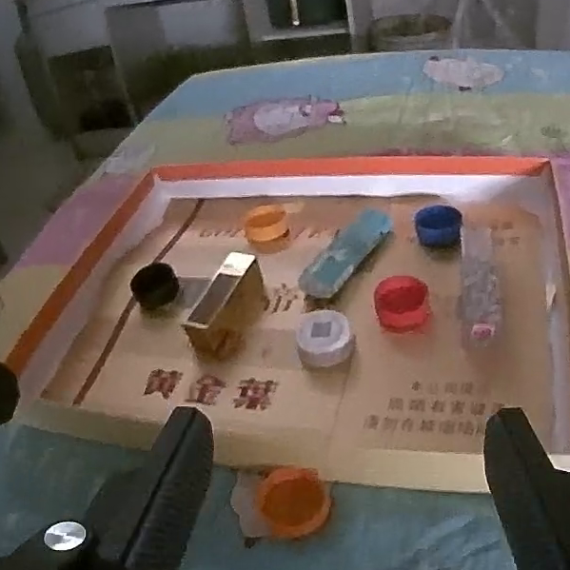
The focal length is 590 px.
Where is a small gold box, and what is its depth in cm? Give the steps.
Location: (233, 299)
Endpoints: (198, 353), (257, 266)
Apparent size = √((257 - 198)² + (353 - 266)²) = 105 px
Actual size ≈ 6.2 cm
Distance = focal length × actual size / apparent size = 590 × 6.2 / 105 = 34.8 cm
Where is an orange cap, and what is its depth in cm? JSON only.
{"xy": [292, 501], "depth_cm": 23.3}
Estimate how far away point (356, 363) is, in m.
0.30
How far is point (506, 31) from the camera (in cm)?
132.4
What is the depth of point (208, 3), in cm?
190.8
